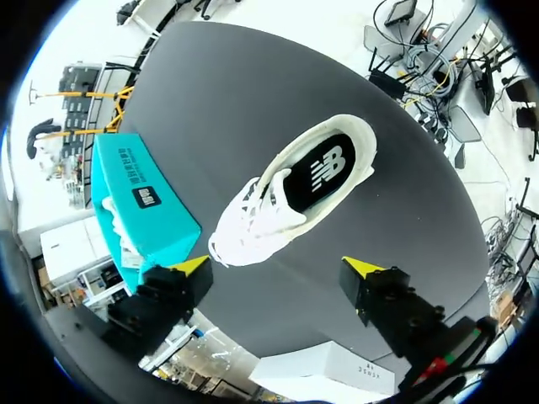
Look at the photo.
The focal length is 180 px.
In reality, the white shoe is 3.0 inches wide.
